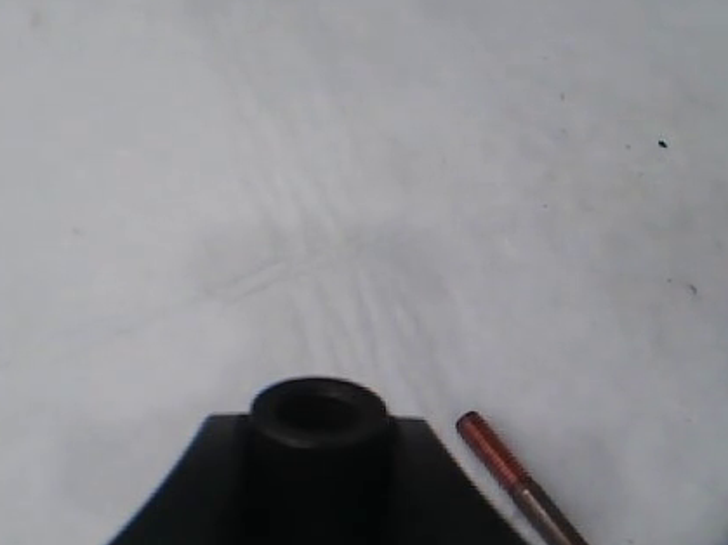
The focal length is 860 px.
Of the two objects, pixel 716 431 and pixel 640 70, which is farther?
pixel 640 70

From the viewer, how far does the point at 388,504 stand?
10.7 cm

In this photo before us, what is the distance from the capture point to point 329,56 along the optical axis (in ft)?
1.168

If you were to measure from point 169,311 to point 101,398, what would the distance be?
0.124ft

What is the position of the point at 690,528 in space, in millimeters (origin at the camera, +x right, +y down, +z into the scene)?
(100, 79, 275)

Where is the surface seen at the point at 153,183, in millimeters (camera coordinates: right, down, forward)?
(-81, -35, 326)

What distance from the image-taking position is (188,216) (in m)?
0.320

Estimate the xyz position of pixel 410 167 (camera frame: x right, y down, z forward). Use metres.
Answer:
(0.018, -0.041, 0.332)

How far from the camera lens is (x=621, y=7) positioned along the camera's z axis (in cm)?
37.0

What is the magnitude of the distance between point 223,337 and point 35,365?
0.065m

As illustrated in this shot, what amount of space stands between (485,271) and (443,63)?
3.81 inches

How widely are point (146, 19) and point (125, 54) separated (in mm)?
20

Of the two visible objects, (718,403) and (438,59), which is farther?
(438,59)

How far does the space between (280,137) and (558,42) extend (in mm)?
124

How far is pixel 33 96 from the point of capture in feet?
1.127

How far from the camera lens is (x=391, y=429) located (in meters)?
0.111

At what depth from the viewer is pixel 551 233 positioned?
32.0 cm

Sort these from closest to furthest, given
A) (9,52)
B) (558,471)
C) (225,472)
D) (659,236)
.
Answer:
(225,472) → (558,471) → (659,236) → (9,52)

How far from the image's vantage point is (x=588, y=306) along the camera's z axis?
0.308m

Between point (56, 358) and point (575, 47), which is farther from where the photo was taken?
point (575, 47)

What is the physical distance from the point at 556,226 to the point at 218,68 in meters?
0.151

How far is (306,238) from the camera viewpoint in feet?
1.040

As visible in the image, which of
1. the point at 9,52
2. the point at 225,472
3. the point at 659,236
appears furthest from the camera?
the point at 9,52
